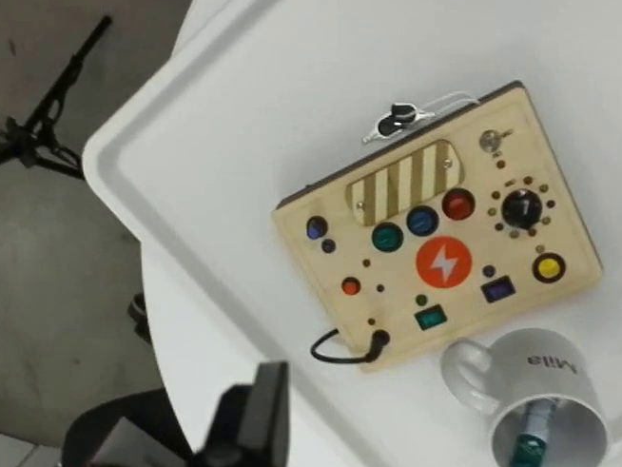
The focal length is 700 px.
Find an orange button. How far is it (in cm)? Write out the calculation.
Pixel: (442, 258)
Opposite edges: (416, 262), (472, 262)
Span in the image = 472 - 416 = 56 px
True span ≈ 4.0 cm
Distance from the camera = focal length × true span / span in the image = 700 × 4.0 / 56 = 50.0 cm
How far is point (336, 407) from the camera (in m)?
0.60
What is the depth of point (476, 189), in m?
0.48
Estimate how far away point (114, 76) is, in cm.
126.0
